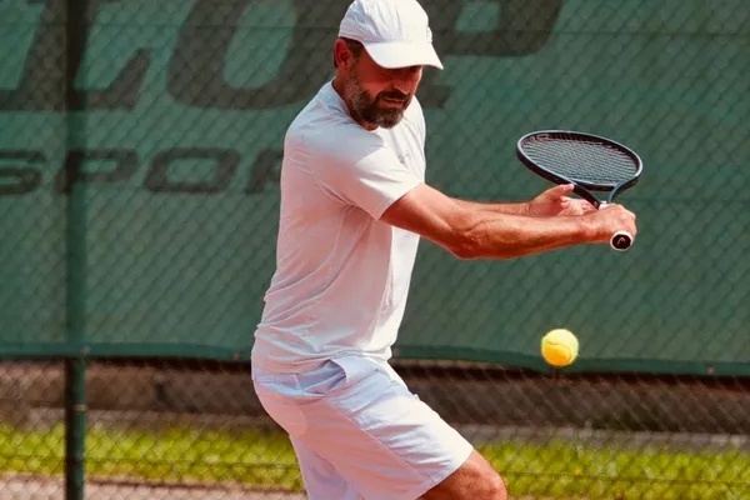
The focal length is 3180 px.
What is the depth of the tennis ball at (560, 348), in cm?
1062.5
